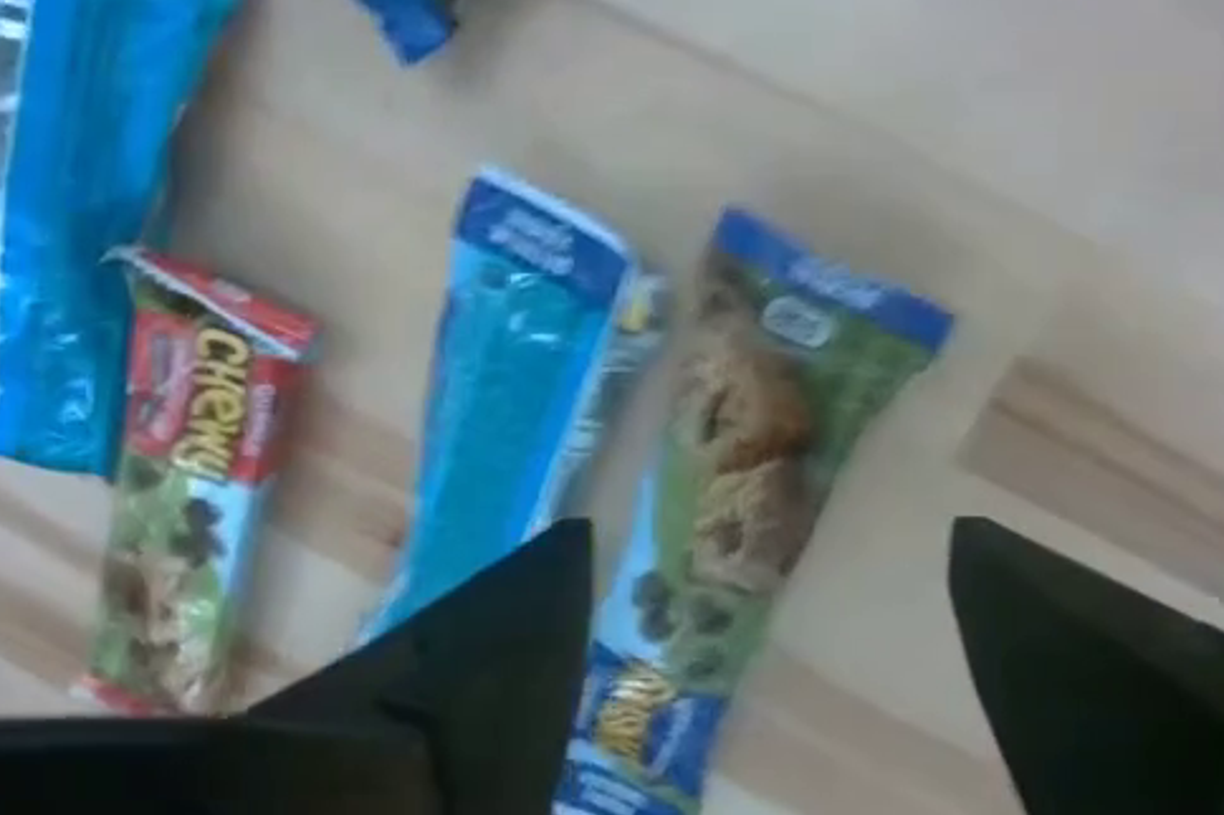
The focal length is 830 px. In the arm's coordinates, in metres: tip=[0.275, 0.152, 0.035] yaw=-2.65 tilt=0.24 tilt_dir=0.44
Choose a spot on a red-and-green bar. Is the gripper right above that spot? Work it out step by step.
Red-and-green bar: pixel (188, 479)
Spot straight below the gripper: (803, 456)
Error right in the picture ≈ -0.126 m
Error up in the picture ≈ -0.017 m
Picture right, in the arm's axes = (cos(yaw), sin(yaw)) = (cos(-2.65), sin(-2.65)) = (-0.882, -0.472)
Picture up, in the arm's axes = (-sin(yaw), cos(yaw)) = (0.472, -0.882)
Move = error right * picture right + error up * picture up = -0.126 * (-0.882, -0.472) + (-0.017) * (0.472, -0.882) = (0.103, 0.074) m
Target = tip + move = (0.275, 0.152) + (0.103, 0.074) = (0.378, 0.226) m
Distance to move = sqrt(0.103^2 + 0.074^2) = 0.127 m
Lined up (within 0.02 m)? 0.127 >= 0.02, so no
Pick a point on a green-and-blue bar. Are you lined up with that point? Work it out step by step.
Green-and-blue bar: pixel (744, 479)
Spot straight below the gripper: (803, 456)
Error right in the picture ≈ -0.010 m
Error up in the picture ≈ -0.005 m
Picture right, in the arm's axes = (cos(yaw), sin(yaw)) = (cos(-2.65), sin(-2.65)) = (-0.882, -0.472)
Picture up, in the arm's axes = (-sin(yaw), cos(yaw)) = (0.472, -0.882)
Move = error right * picture right + error up * picture up = -0.010 * (-0.882, -0.472) + (-0.005) * (0.472, -0.882) = (0.006, 0.009) m
Target = tip + move = (0.275, 0.152) + (0.006, 0.009) = (0.281, 0.161) m
Distance to move = sqrt(0.006^2 + 0.009^2) = 0.011 m
Lined up (within 0.02 m)? 0.011 < 0.02, so yes
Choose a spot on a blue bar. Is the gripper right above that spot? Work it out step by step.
Blue bar: pixel (517, 365)
Spot straight below the gripper: (803, 456)
Error right in the picture ≈ -0.053 m
Error up in the picture ≈ 0.011 m
Picture right, in the arm's axes = (cos(yaw), sin(yaw)) = (cos(-2.65), sin(-2.65)) = (-0.882, -0.472)
Picture up, in the arm's axes = (-sin(yaw), cos(yaw)) = (0.472, -0.882)
Move = error right * picture right + error up * picture up = -0.053 * (-0.882, -0.472) + 0.011 * (0.472, -0.882) = (0.052, 0.015) m
Target = tip + move = (0.275, 0.152) + (0.052, 0.015) = (0.327, 0.167) m
Distance to move = sqrt(0.052^2 + 0.015^2) = 0.054 m
Lined up (within 0.02 m)? 0.054 >= 0.02, so no
